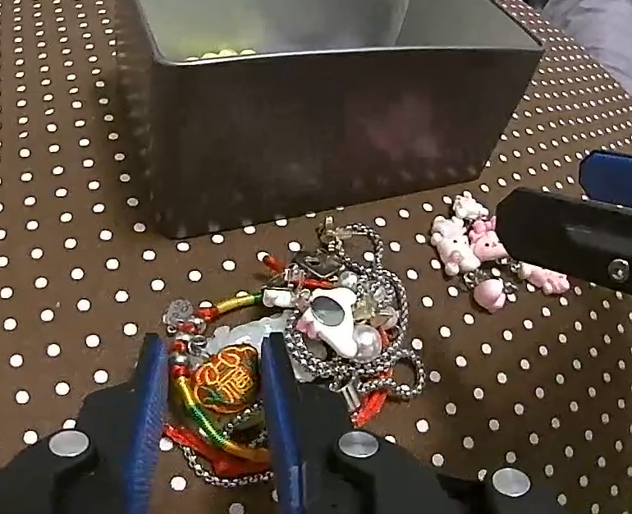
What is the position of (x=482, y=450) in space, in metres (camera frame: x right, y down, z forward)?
(0.052, 0.058, 0.140)

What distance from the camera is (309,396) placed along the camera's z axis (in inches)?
3.66

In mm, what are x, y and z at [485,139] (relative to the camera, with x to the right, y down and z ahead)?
(68, -44, 189)

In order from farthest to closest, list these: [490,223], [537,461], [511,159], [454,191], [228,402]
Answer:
1. [511,159]
2. [454,191]
3. [490,223]
4. [537,461]
5. [228,402]

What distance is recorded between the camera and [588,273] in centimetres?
10.3

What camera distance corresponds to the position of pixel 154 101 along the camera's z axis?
11.8 centimetres

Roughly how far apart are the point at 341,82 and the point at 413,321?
0.077 metres

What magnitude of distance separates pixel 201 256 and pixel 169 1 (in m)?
0.106

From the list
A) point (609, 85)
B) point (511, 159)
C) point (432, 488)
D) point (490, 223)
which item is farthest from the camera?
point (609, 85)

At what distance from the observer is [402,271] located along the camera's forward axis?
0.172 metres

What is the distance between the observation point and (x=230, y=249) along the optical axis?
16.1 centimetres

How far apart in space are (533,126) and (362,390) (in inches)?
7.26

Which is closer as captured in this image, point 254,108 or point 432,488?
point 432,488

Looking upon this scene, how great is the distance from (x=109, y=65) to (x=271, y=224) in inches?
4.38

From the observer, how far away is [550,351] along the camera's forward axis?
16.7 centimetres

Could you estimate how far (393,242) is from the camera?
0.179 m

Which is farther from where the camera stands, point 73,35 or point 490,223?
point 73,35

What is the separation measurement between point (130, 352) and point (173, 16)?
13.6 cm

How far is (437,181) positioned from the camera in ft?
0.649

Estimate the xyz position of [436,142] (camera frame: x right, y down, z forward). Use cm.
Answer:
(4.4, -4.0, 17.5)

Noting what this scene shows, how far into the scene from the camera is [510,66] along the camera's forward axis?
0.158 meters

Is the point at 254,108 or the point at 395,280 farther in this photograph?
the point at 395,280

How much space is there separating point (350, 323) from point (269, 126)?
5.8 cm
